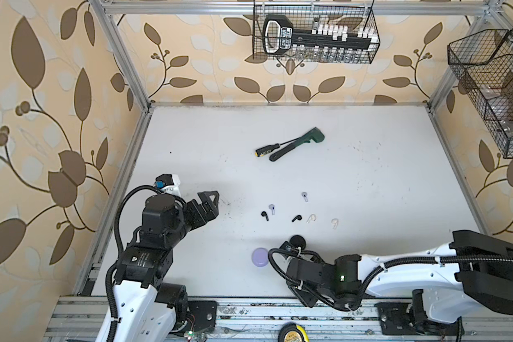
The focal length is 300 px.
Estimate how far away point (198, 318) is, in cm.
74.1
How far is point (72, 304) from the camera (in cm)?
78.6
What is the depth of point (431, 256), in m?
0.482
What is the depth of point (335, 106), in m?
1.219
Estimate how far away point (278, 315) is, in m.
0.759
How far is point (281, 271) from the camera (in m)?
0.598
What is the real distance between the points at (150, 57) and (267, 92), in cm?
45.5
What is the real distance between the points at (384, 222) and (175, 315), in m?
0.621
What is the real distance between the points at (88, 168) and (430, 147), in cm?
114.0
